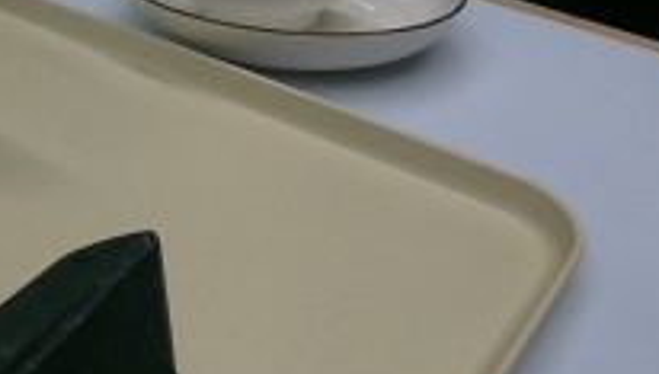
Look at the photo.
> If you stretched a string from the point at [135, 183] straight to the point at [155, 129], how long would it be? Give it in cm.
3.7 centimetres
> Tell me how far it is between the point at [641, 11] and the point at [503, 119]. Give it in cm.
152.1 centimetres
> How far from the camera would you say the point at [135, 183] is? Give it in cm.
24.3 centimetres
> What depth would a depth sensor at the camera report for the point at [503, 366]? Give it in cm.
16.2 centimetres
